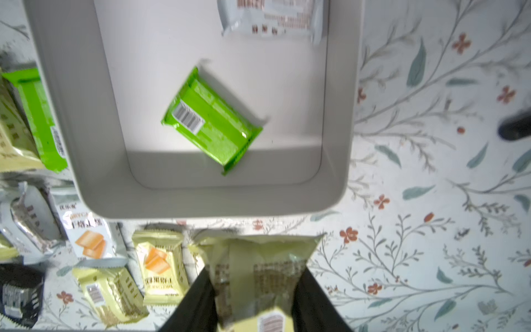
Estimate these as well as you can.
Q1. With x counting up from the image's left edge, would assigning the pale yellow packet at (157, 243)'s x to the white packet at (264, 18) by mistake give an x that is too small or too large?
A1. too small

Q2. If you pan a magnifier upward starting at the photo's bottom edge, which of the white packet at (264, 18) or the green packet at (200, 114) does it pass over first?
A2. the green packet

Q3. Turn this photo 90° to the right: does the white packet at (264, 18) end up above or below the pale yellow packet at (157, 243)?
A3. below

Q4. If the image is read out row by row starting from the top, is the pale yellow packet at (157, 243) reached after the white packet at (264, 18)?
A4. yes

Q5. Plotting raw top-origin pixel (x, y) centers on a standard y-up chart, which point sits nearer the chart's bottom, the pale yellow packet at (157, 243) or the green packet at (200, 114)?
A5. the green packet

